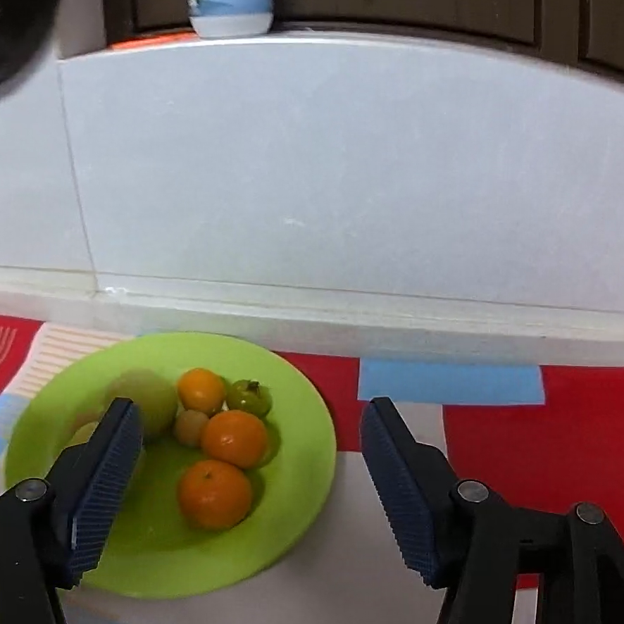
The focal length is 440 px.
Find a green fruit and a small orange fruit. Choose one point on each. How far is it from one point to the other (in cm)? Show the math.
Green fruit: pixel (246, 395), depth: about 28.5 cm
Small orange fruit: pixel (199, 389), depth: about 28.7 cm
Gap across the image: about 3.2 cm
Depth gap = 28.7 - 28.5 = 0.2 cm
Straight-line distance = sqrt(gap across the image^2 + depth gap^2) = sqrt(3.2^2 + 0.2^2) = 3.2 cm
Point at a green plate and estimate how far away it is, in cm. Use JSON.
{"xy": [152, 558], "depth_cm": 20.1}
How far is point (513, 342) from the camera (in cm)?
30.4
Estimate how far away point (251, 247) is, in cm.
32.9
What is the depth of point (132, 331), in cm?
37.4
